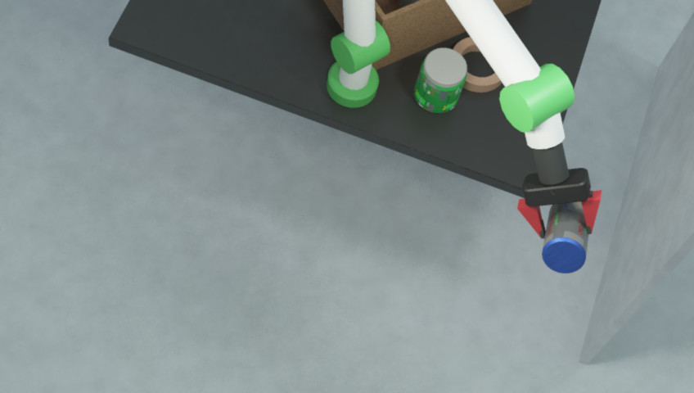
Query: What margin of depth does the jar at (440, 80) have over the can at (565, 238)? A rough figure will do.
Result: about 0.4 m
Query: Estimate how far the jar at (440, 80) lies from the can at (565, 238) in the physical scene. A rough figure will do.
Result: about 0.5 m
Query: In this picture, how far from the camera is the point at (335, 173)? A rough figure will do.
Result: about 2.9 m
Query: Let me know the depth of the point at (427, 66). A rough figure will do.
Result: about 2.2 m
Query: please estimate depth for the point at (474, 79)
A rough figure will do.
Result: about 2.2 m
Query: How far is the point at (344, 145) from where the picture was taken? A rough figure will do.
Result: about 2.9 m
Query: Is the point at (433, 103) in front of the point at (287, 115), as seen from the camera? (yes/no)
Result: yes
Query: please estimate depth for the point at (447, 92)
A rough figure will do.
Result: about 2.2 m
